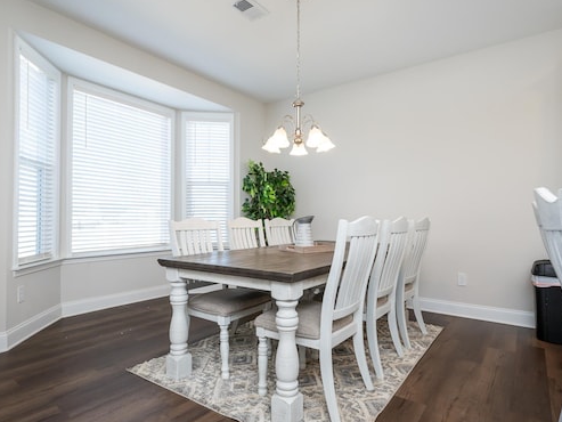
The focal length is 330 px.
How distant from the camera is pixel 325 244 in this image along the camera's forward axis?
3168mm

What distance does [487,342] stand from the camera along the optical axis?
106 inches

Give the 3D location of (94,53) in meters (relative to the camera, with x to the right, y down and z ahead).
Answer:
(-1.79, -1.51, 3.22)

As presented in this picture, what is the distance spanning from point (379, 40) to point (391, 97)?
2.70 feet

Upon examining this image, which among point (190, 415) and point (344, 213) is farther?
point (344, 213)

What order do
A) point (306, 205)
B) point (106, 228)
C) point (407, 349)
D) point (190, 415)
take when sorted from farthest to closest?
point (306, 205)
point (106, 228)
point (407, 349)
point (190, 415)

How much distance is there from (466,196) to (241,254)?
251cm

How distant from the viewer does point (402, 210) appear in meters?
3.84

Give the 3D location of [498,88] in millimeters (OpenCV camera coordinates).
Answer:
(2188, -1227, 3303)

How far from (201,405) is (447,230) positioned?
2.97 meters

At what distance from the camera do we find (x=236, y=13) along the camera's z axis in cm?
293

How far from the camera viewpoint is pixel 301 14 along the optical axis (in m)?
2.91

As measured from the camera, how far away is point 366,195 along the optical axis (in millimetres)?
4137

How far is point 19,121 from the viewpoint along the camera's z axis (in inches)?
111

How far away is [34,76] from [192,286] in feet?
8.19

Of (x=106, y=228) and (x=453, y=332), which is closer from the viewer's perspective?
(x=453, y=332)

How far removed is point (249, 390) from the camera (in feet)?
6.40

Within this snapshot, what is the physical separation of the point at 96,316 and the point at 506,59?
489 cm

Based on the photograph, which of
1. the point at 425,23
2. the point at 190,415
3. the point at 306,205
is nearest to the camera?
the point at 190,415

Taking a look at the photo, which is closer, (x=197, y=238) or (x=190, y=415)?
(x=190, y=415)

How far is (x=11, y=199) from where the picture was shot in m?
2.69

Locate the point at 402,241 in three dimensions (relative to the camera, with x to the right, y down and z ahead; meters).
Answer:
(0.87, 0.22, 2.32)

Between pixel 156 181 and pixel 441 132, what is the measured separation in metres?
3.52
